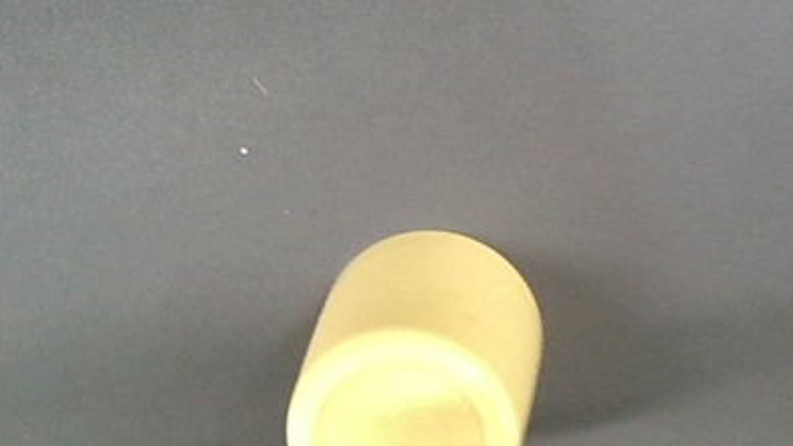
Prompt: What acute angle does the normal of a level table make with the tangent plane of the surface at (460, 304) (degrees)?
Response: 6

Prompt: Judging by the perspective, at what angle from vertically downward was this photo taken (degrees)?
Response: 11

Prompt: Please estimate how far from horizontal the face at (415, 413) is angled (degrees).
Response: 3

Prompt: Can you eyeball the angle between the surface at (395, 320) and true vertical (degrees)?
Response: 7

